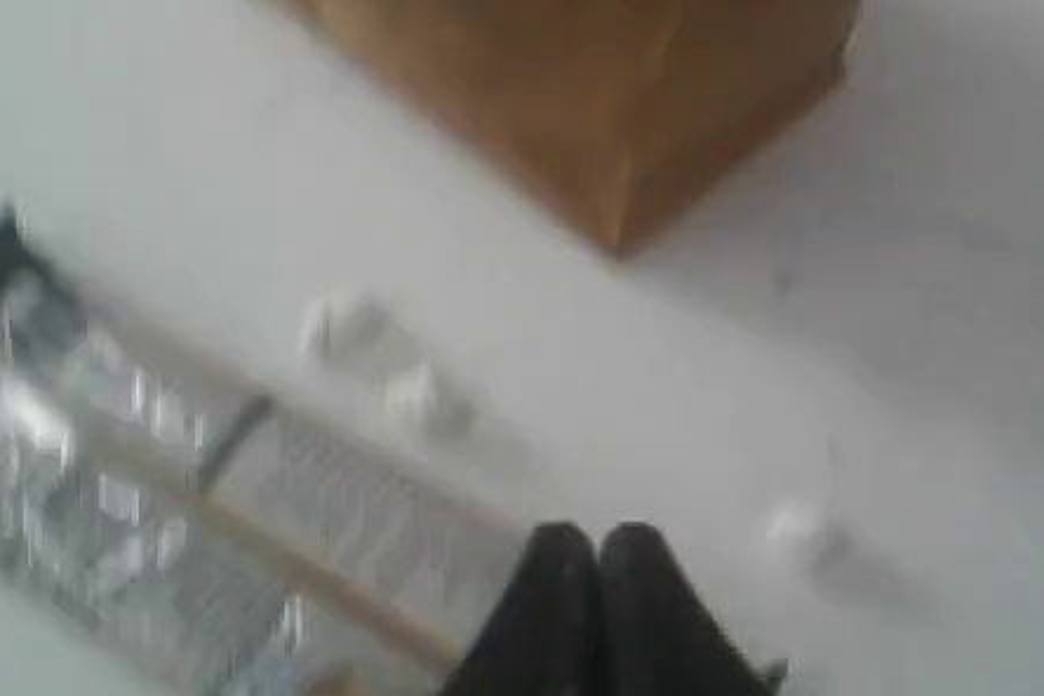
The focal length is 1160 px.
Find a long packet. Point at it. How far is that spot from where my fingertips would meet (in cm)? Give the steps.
Where the fingertips would meet: pixel (591, 633), depth ≈ 12.0 cm
Long packet: pixel (257, 558), depth ≈ 31.7 cm
Ahead = object depth - fingertip depth = 31.7 - 12.0 = 19.7 cm
Right of the fingertips ≈ -8.8 cm
Down from the fingertips ≈ 3.5 cm
Distance = √(ahead² + right² + down²) = √(19.7² + (-8.8)² + 3.5²) = 21.9 cm
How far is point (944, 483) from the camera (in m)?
0.375
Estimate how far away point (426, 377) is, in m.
0.375
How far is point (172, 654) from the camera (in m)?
0.324
